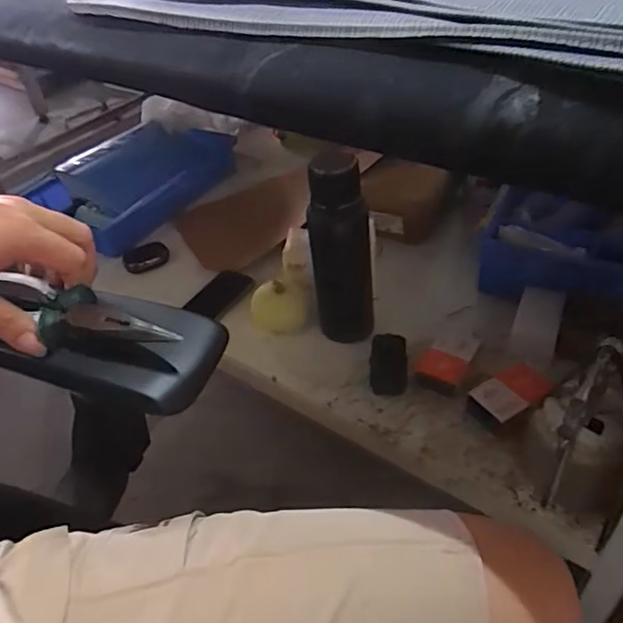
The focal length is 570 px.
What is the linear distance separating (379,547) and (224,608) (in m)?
0.104

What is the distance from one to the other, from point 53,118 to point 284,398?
6.226 ft

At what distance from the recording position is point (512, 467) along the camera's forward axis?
71.2cm

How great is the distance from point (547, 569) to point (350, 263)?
490 mm

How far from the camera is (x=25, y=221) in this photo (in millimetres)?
371

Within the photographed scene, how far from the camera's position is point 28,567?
1.088 ft

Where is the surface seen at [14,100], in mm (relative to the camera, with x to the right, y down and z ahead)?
(-1279, -910, 2468)

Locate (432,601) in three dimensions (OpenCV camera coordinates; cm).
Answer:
(7.3, 17.5, 34.6)

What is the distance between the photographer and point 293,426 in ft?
3.036

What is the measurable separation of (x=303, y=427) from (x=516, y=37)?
70.5 centimetres

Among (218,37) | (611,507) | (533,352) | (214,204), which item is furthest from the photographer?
(214,204)

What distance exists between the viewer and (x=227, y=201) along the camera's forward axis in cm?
125.0

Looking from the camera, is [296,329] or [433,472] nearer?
[433,472]

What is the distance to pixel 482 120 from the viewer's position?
312mm

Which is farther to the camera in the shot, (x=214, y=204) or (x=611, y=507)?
(x=214, y=204)

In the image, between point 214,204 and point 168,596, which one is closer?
point 168,596

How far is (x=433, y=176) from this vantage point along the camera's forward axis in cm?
103.2

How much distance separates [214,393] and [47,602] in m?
0.644

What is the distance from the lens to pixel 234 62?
16.23 inches

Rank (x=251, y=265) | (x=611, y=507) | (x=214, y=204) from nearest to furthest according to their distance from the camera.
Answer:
(x=611, y=507) → (x=251, y=265) → (x=214, y=204)

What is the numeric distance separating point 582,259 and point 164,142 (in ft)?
2.975

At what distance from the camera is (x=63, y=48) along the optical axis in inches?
20.50

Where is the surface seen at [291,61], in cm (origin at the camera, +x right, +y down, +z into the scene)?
(-1.4, -16.9, 38.6)
